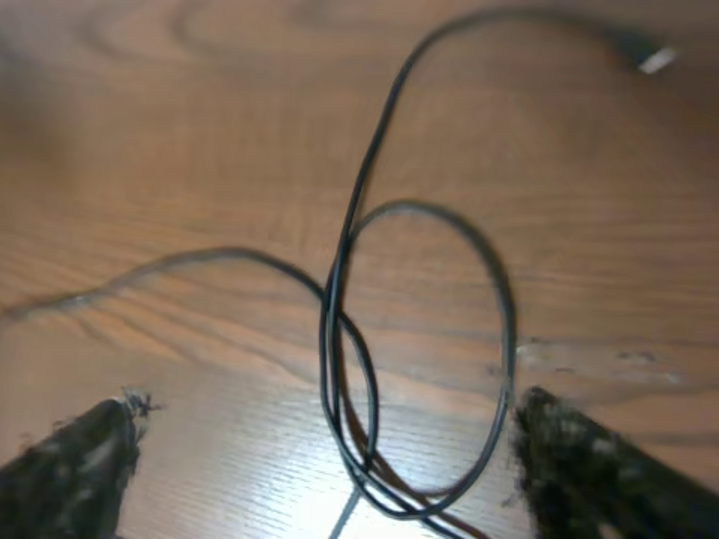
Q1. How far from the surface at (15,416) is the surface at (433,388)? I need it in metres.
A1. 0.345 metres

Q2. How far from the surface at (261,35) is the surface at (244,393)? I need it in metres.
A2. 0.245 metres

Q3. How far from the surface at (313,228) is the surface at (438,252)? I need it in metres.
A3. 0.080 metres

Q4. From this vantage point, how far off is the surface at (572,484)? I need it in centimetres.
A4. 7.8 centimetres

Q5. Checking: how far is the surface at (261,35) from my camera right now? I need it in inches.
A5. 13.0 inches

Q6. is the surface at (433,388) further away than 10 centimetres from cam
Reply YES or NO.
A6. YES

